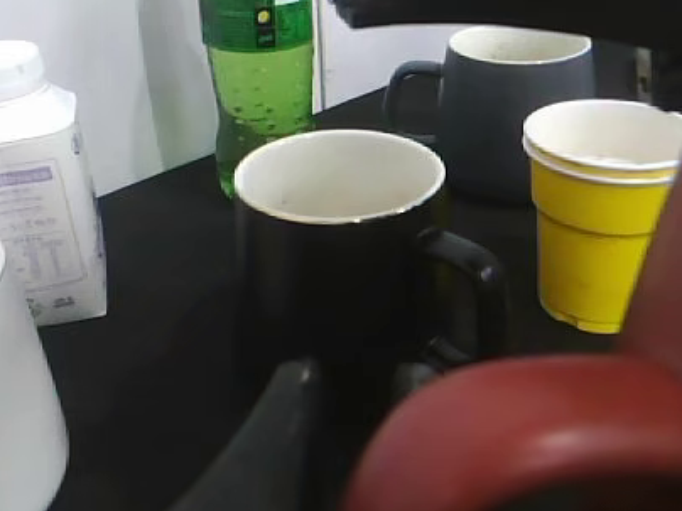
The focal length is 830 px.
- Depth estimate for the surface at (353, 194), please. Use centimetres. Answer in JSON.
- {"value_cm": 34.9}
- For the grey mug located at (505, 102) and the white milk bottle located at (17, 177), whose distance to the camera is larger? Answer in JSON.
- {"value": "grey mug"}
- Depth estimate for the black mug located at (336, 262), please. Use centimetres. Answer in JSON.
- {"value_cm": 28.7}
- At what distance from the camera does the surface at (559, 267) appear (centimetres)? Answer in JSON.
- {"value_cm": 36.3}
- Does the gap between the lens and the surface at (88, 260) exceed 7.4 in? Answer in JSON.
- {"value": true}
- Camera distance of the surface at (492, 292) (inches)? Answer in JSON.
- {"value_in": 11.1}
